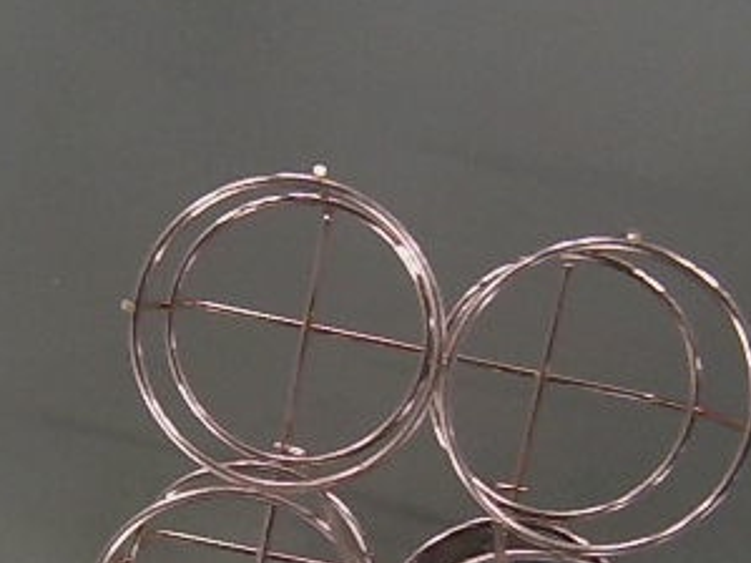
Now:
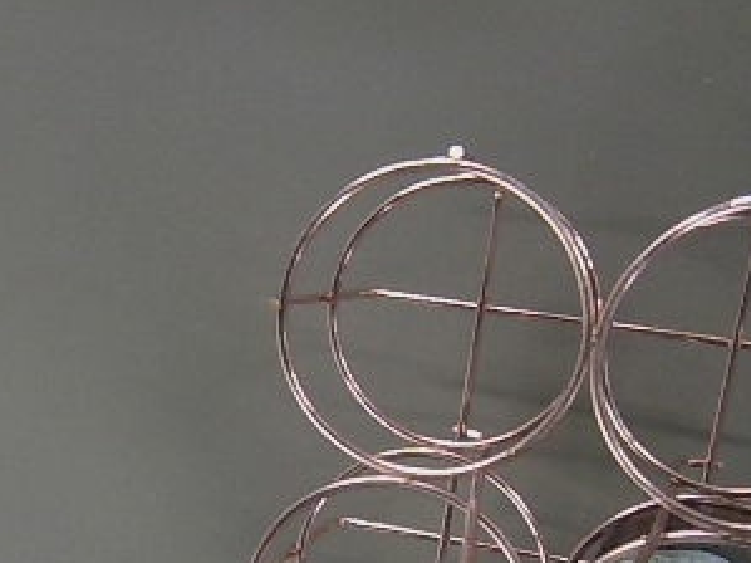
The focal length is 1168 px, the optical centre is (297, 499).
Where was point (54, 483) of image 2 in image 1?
out of view
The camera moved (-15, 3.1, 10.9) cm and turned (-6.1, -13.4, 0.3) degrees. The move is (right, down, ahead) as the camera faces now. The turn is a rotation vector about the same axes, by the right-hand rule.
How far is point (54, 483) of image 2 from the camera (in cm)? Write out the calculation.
Same point in image 1: out of view, so can't triangulate
Depth ~ 52.3 cm
